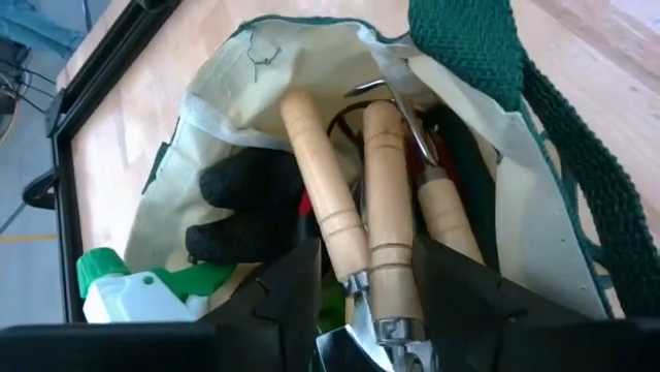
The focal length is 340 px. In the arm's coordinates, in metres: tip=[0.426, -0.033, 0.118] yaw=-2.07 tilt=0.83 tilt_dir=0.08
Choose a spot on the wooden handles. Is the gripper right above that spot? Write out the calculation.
Wooden handles: at (351, 207)
Where the gripper would land: (371, 249)
Error right in the image ~ -0.010 m
Error up in the image ~ 0.018 m
Image right, in the arm's axes = (cos(yaw), sin(yaw)) = (cos(-2.07), sin(-2.07)) = (-0.479, -0.878)
Image up, in the arm's axes = (-sin(yaw), cos(yaw)) = (0.878, -0.479)
Move = error right * image right + error up * image up = -0.010 * (-0.479, -0.878) + 0.018 * (0.878, -0.479) = (0.021, 0.000) m
New position = tip + move = (0.426, -0.033) + (0.021, 0.000) = (0.447, -0.033) m
Length of the move = sqrt(0.021**2 + 0.000**2) = 0.021 m
Lined up (within 0.02 m)? 0.021 >= 0.02, so no
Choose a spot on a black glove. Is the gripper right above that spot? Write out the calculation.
Black glove: at (248, 207)
Where the gripper would land: (371, 249)
Error right in the image ~ -0.065 m
Error up in the image ~ 0.026 m
Image right, in the arm's axes = (cos(yaw), sin(yaw)) = (cos(-2.07), sin(-2.07)) = (-0.479, -0.878)
Image up, in the arm's axes = (-sin(yaw), cos(yaw)) = (0.878, -0.479)
Move = error right * image right + error up * image up = -0.065 * (-0.479, -0.878) + 0.026 * (0.878, -0.479) = (0.054, 0.045) m
New position = tip + move = (0.426, -0.033) + (0.054, 0.045) = (0.480, 0.012) m
Length of the move = sqrt(0.054**2 + 0.045**2) = 0.070 m
Lined up (within 0.02 m)? 0.070 >= 0.02, so no
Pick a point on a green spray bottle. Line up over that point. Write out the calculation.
Green spray bottle: at (135, 284)
Where the gripper would land: (371, 249)
Error right in the image ~ -0.075 m
Error up in the image ~ -0.011 m
Image right, in the arm's axes = (cos(yaw), sin(yaw)) = (cos(-2.07), sin(-2.07)) = (-0.479, -0.878)
Image up, in the arm's axes = (-sin(yaw), cos(yaw)) = (0.878, -0.479)
Move = error right * image right + error up * image up = -0.075 * (-0.479, -0.878) + (-0.011) * (0.878, -0.479) = (0.026, 0.071) m
New position = tip + move = (0.426, -0.033) + (0.026, 0.071) = (0.452, 0.038) m
Length of the move = sqrt(0.026**2 + 0.071**2) = 0.076 m
Already lined up (within 0.02 m)? 0.076 >= 0.02, so no
